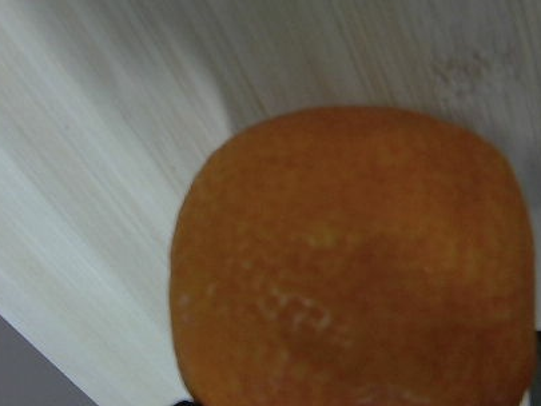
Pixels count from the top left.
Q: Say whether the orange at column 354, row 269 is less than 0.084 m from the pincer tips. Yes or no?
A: Yes
